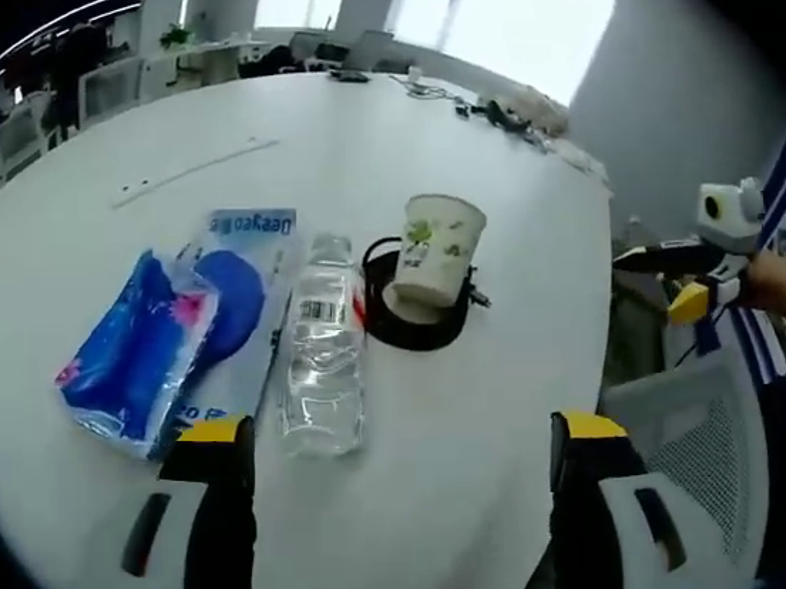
Input: Could you tell me the width of the patterned paper cup? Roughly is fine.
Output: 2 inches.
Input: The blue-and-white flat package or the white table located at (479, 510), which one's closer?
Output: The white table.
Input: Tell me how far into the scene the patterned paper cup sits, measured from the camera. Roughly is fine.
Output: 9 inches.
